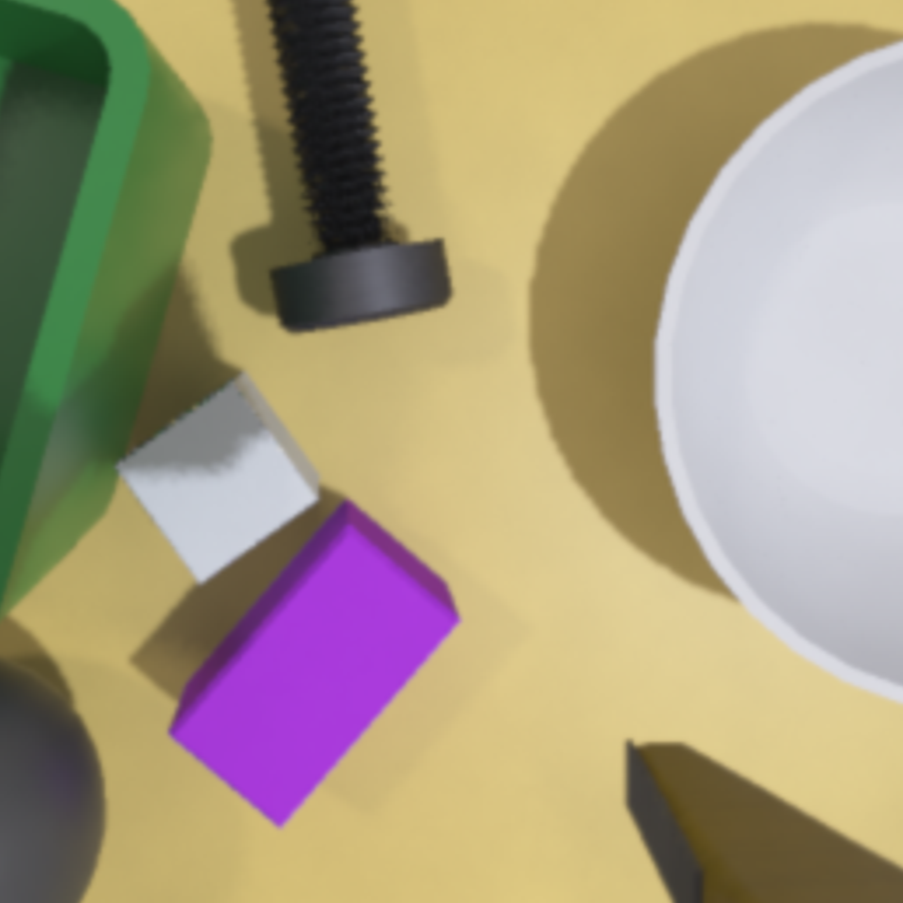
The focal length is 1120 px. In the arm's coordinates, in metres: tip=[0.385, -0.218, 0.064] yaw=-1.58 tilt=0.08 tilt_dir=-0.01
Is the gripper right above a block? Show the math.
Block: pixel (222, 477)
Going straight down, the gripper lands at: (300, 505)
Gap right in the image ≈ -0.014 m
Gap up in the image ≈ 0.012 m
Image right, in the arm's axes = (cos(yaw), sin(yaw)) = (cos(-1.58), sin(-1.58)) = (-0.009, -1.000)
Image up, in the arm's axes = (-sin(yaw), cos(yaw)) = (1.000, -0.009)
Move = gap right * image right + gap up * image up = -0.014 * (-0.009, -1.000) + 0.012 * (1.000, -0.009) = (0.012, 0.014) m
Goal = tip + move = (0.385, -0.218) + (0.012, 0.014) = (0.397, -0.204) m
Distance to move = sqrt(0.012^2 + 0.014^2) = 0.018 m
Lined up (within 0.02 m)? 0.018 < 0.02, so yes
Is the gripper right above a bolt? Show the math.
Bolt: pixel (330, 103)
Going straight down, the gripper lands at: (300, 505)
Gap right in the image ≈ 0.010 m
Gap up in the image ≈ 0.087 m
Image right, in the arm's axes = (cos(yaw), sin(yaw)) = (cos(-1.58), sin(-1.58)) = (-0.009, -1.000)
Image up, in the arm's axes = (-sin(yaw), cos(yaw)) = (1.000, -0.009)
Move = gap right * image right + gap up * image up = 0.010 * (-0.009, -1.000) + 0.087 * (1.000, -0.009) = (0.087, -0.011) m
Goal = tip + move = (0.385, -0.218) + (0.087, -0.011) = (0.472, -0.229) m
Distance to move = sqrt(0.087^2 + (-0.011)^2) = 0.088 m
Lined up (within 0.02 m)? 0.088 >= 0.02, so no
